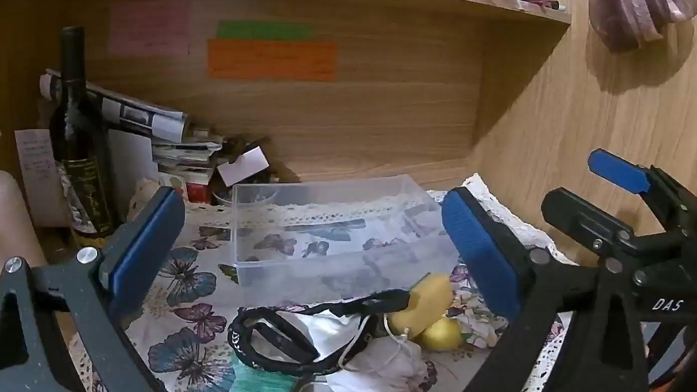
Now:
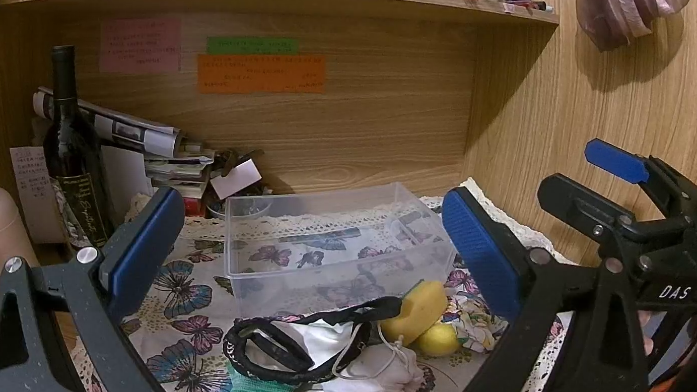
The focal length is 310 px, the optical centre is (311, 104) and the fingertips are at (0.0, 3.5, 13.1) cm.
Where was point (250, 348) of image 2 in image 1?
[255, 338]
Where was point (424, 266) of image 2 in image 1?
[430, 259]
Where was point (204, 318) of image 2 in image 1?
[207, 306]
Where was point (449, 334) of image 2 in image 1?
[453, 329]
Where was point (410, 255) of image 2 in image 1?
[415, 248]
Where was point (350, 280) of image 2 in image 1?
[355, 271]
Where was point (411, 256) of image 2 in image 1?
[416, 248]
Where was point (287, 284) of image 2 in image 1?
[292, 273]
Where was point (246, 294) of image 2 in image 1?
[250, 282]
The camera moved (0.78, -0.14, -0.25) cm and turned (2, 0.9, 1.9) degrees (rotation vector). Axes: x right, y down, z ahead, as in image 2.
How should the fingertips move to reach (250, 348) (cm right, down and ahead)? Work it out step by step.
In image 1: (255, 338)
Lens distortion: too large to triangulate
Depth by eye ≈ 18.7 cm
Right of the camera ≈ -4.9 cm
Down from the camera ≈ 19.6 cm
From the fingertips = (right, down, depth) − fingertips = (-4.9, 19.6, 18.7) − (0.0, 3.5, 13.1) = (-4.9, 16.1, 5.6) cm
Between the fingers? no
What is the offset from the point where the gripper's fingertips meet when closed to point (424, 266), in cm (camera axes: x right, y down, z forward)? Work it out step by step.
In image 1: (430, 259)
Lens distortion: too large to triangulate
Depth by eye ≈ 28.7 cm
Right of the camera ≈ 12.3 cm
Down from the camera ≈ 17.7 cm
From the fingertips = (right, down, depth) − fingertips = (12.3, 17.7, 28.7) − (0.0, 3.5, 13.1) = (12.3, 14.2, 15.6) cm
Between the fingers? no
